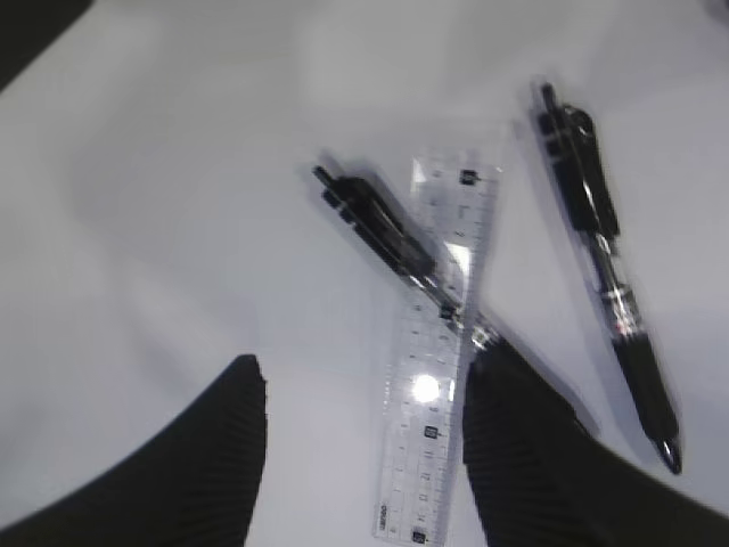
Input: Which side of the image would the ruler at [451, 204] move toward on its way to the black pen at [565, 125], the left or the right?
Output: right
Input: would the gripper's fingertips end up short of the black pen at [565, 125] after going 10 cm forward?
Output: no
